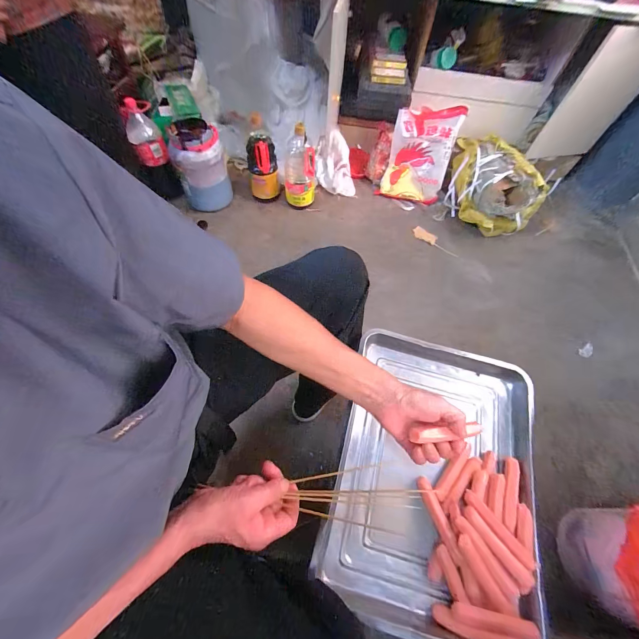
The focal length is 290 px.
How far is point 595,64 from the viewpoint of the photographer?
0.891 metres

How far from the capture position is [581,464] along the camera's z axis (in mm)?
728

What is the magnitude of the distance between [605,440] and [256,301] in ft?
3.126

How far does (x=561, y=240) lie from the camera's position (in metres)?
1.123

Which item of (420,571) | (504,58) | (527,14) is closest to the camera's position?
(420,571)

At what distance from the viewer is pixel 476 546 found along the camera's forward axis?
0.420 metres

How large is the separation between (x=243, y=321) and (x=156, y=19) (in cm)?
140.9

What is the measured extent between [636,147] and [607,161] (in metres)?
0.080

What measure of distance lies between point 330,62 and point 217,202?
67.0 cm

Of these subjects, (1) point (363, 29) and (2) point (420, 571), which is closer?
(2) point (420, 571)

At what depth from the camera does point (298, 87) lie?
1126 mm

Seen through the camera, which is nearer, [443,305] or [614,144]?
[443,305]

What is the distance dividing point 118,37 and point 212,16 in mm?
334

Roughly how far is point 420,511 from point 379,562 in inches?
3.86

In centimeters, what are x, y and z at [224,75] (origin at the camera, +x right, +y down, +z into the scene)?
(-39.8, -102.2, 122.4)

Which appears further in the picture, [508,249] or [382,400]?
[508,249]

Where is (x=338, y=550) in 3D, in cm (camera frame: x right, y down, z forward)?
(2.9, 34.7, 43.9)

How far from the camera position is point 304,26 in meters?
0.985

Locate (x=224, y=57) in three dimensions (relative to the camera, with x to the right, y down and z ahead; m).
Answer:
(-0.371, -1.025, 1.146)

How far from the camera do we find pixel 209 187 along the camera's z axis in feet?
3.278

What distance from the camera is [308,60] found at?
1.080 metres

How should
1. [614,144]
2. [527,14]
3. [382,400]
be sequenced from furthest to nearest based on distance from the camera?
1. [614,144]
2. [527,14]
3. [382,400]

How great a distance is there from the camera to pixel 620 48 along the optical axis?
0.847 metres
